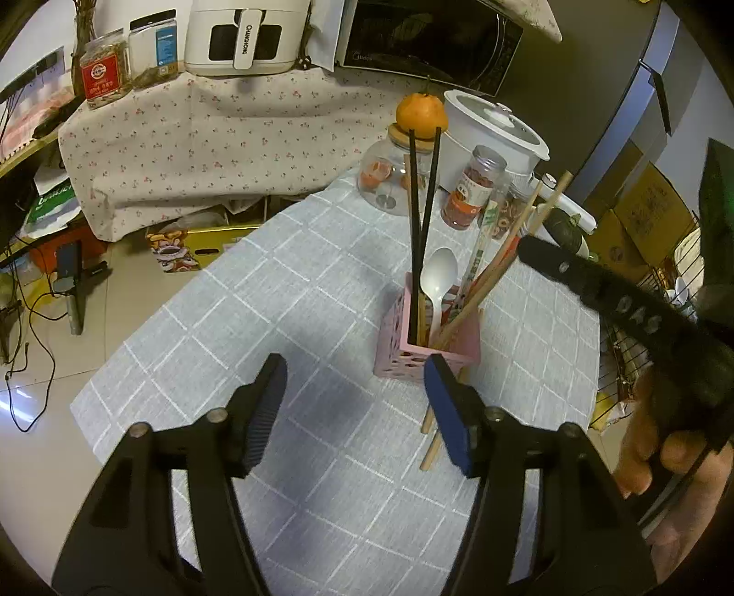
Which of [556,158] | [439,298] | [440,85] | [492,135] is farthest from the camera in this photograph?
[556,158]

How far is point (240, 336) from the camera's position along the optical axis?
289 millimetres

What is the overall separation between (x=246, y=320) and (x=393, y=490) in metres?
0.244

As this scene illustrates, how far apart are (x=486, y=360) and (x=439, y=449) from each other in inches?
5.37

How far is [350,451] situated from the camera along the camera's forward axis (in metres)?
0.248

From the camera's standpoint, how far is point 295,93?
0.441 meters

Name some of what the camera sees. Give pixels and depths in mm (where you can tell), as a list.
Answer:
- pink perforated holder (423,352)
- grey checked tablecloth (285,321): 311 mm
- white spoon (438,284): 247 mm

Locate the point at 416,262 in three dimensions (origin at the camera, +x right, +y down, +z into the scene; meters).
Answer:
(0.050, -0.022, 0.225)

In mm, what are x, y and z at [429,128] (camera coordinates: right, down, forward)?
(107, -230, 346)

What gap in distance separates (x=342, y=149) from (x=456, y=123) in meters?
0.276

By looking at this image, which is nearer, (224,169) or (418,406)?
(418,406)

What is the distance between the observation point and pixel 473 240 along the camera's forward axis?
460 millimetres

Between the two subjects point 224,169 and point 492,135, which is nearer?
point 492,135

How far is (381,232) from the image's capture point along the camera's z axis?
42.1 cm

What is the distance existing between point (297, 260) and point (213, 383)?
0.187 meters

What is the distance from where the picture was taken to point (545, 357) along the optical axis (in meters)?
0.356

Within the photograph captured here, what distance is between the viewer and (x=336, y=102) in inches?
19.24

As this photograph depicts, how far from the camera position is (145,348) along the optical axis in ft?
0.826
